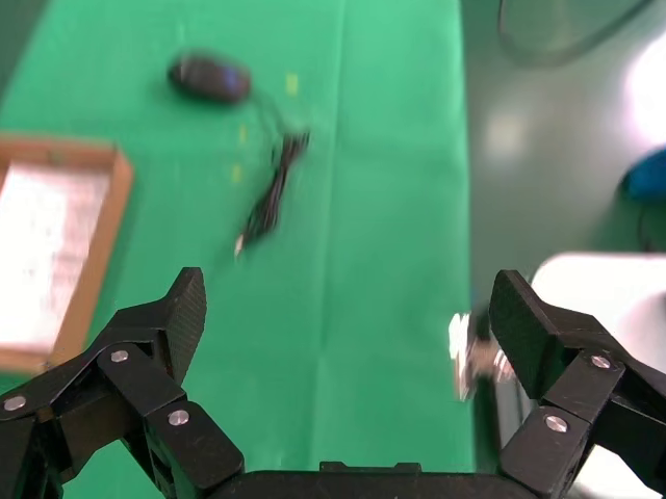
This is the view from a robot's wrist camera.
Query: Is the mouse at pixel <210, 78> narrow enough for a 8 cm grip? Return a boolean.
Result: True
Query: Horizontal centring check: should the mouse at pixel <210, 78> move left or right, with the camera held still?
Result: Right
